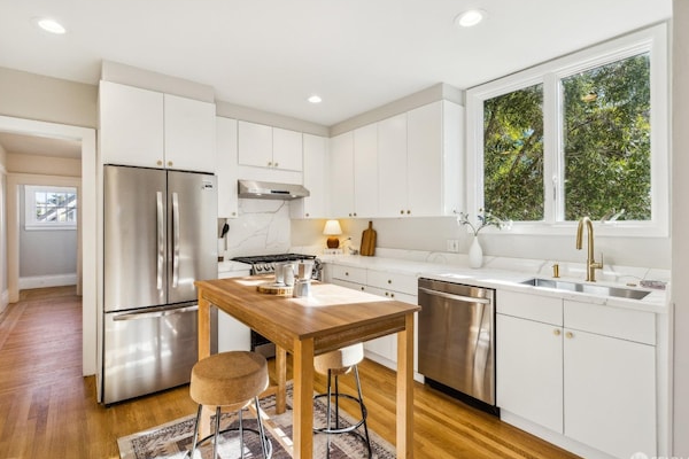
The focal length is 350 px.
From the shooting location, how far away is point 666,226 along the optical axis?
2.17m

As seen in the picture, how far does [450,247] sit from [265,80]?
7.31 feet

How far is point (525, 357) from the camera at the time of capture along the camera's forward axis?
2207 mm

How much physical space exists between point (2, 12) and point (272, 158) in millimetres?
2213

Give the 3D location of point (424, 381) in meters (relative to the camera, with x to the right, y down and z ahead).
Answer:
(0.64, 1.22, 2.85)

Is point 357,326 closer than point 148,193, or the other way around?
point 357,326

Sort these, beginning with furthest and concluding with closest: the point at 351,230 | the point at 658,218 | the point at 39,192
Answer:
1. the point at 39,192
2. the point at 351,230
3. the point at 658,218

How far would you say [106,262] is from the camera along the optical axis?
2540mm

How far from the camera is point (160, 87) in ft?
9.19

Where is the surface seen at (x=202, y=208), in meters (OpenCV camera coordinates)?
(-1.19, -0.18, 2.93)

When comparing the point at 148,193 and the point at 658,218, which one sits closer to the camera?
the point at 658,218

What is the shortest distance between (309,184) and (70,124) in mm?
2252

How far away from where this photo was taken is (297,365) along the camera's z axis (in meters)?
1.23

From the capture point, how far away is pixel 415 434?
2.21m

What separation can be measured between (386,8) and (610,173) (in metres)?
1.87

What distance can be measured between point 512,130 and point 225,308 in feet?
8.78

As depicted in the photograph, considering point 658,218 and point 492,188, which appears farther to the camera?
point 492,188

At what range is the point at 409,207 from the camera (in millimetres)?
3330

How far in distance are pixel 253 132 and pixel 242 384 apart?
278 cm

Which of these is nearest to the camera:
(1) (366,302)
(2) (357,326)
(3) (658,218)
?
(2) (357,326)

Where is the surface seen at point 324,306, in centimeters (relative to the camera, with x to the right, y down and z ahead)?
(-9, 35, 157)

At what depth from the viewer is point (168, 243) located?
2.76 meters

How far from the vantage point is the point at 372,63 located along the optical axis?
2679 millimetres
